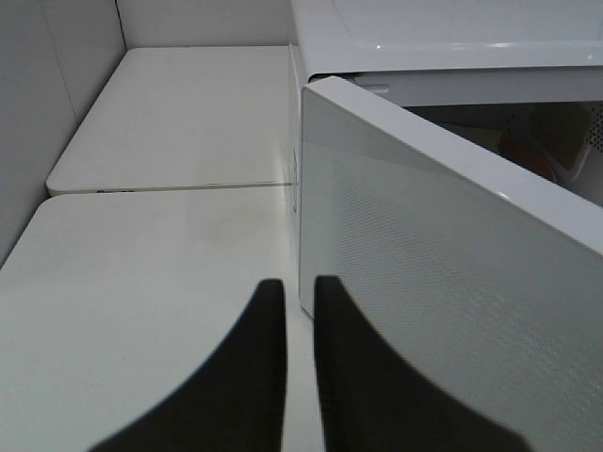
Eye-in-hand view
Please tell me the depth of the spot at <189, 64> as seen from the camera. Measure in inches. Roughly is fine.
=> From the viewpoint of this photo, the spot at <189, 64> is 42 in away.
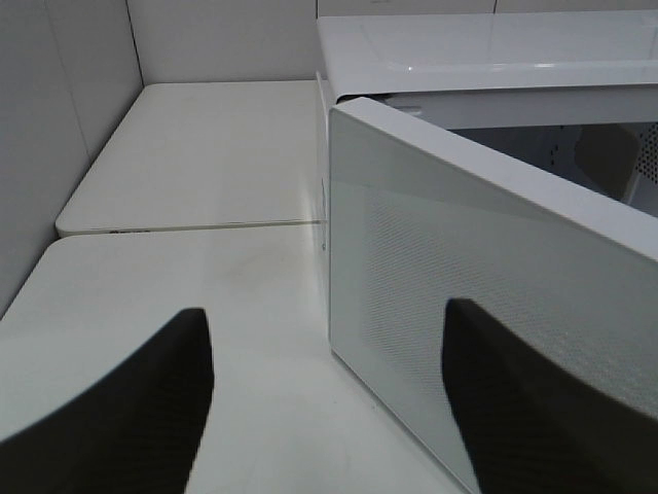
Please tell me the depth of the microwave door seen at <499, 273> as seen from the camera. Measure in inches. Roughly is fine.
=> From the viewpoint of this photo, the microwave door seen at <499, 273> is 10 in away.
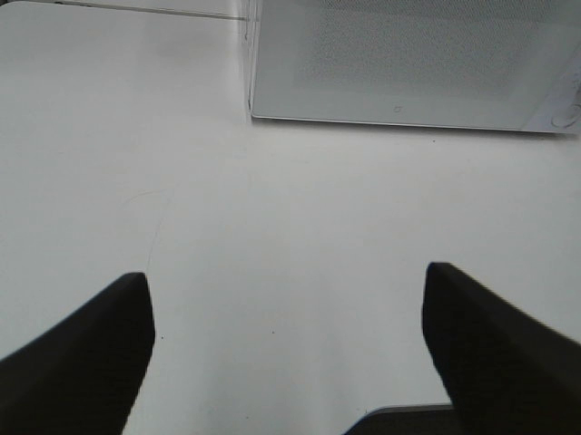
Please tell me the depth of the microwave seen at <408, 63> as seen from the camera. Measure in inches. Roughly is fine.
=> From the viewpoint of this photo, the microwave seen at <408, 63> is 19 in away.
